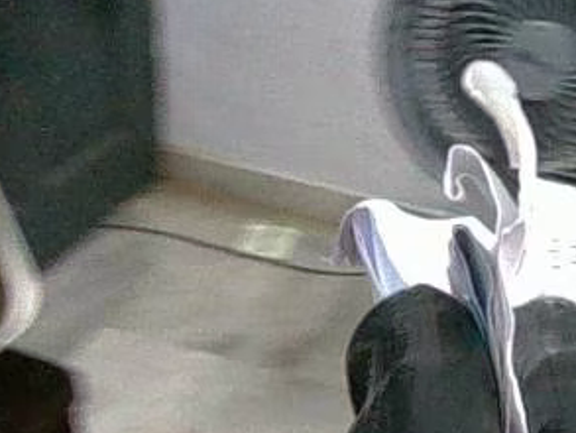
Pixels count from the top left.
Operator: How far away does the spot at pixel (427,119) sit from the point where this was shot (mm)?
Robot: 678 mm
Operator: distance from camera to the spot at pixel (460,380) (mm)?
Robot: 68 mm
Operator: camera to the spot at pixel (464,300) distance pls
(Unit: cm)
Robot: 8.6 cm
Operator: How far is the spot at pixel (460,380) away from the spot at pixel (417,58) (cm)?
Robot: 62.2 cm
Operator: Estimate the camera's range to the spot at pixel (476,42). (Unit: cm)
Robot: 64.6 cm
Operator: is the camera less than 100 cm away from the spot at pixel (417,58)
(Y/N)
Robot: Y
